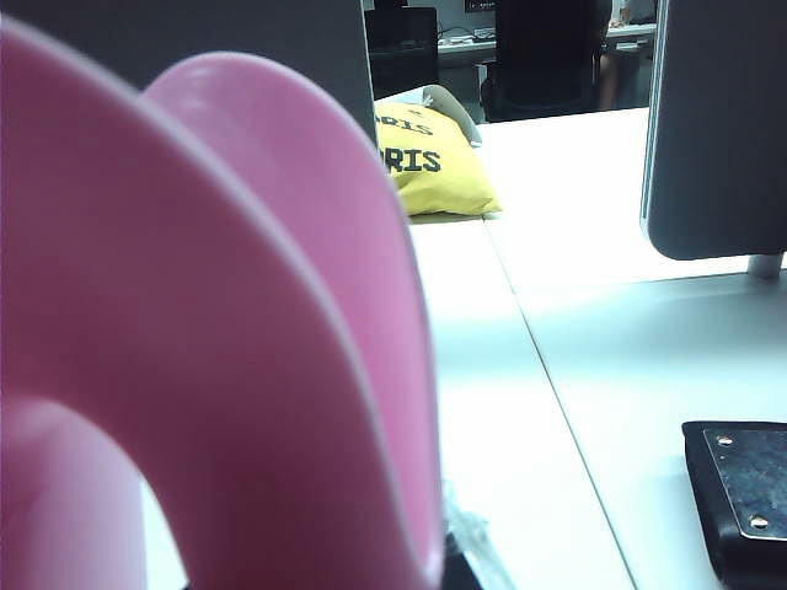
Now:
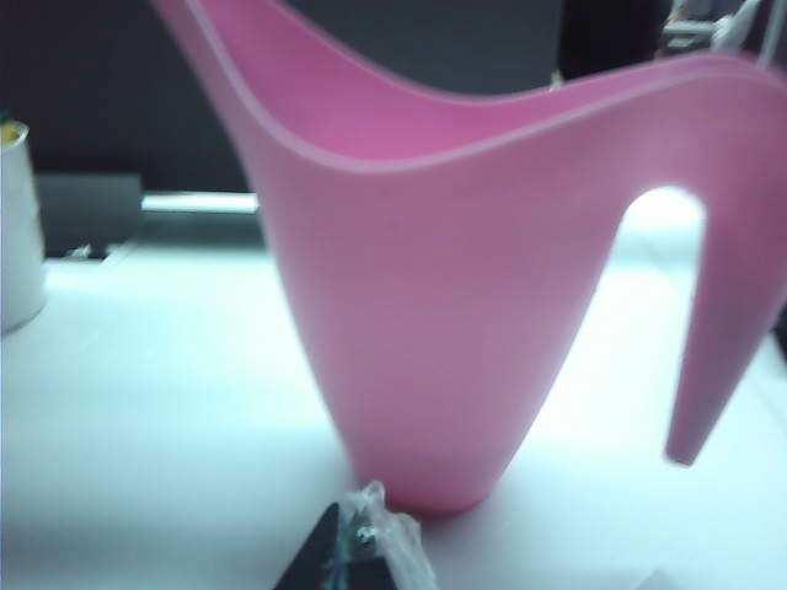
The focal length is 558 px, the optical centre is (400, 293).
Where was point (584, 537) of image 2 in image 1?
out of view
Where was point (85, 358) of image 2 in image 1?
out of view
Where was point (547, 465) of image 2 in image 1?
out of view
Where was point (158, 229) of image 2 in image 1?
out of view
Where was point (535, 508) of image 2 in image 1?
out of view
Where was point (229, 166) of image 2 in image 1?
out of view
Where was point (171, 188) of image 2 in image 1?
out of view
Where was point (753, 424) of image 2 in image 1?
out of view
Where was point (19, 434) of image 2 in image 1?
out of view
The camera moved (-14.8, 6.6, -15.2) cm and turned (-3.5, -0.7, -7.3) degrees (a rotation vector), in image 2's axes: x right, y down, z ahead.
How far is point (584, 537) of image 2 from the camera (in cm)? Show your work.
In image 1: out of view, so can't triangulate
Depth ~ 26.7 cm
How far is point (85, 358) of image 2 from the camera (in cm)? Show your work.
In image 1: out of view, so can't triangulate
Depth ~ 38.6 cm
